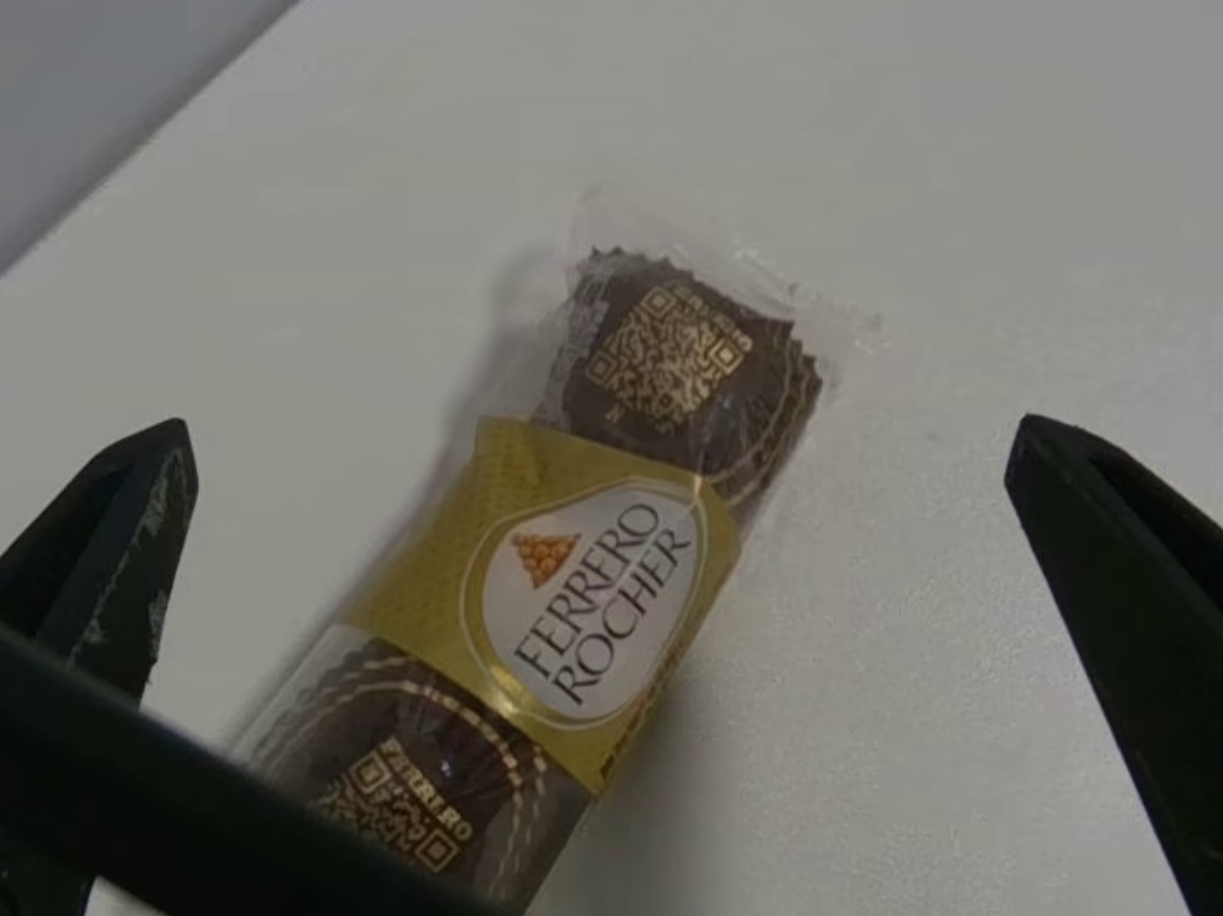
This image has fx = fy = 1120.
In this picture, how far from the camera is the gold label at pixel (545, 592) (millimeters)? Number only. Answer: 146
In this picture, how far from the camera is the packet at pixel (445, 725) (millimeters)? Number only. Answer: 141
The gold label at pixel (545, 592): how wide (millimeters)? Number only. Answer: 40
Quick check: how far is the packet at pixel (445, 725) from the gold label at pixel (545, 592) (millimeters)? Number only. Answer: 21
